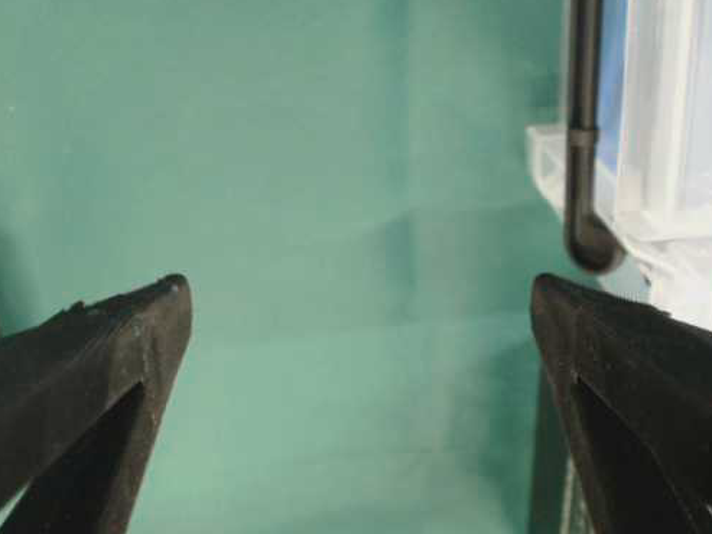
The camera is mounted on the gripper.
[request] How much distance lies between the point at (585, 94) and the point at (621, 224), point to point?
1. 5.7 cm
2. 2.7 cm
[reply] 1
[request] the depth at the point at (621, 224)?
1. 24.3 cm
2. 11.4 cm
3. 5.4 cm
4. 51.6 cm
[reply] 1
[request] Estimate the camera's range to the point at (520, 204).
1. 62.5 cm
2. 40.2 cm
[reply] 2
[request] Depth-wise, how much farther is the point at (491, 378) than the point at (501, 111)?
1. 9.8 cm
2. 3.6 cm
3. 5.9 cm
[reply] 3
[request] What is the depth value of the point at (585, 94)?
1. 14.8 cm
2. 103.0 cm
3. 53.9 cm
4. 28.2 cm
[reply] 4
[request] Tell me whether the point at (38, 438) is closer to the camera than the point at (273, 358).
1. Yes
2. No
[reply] 1
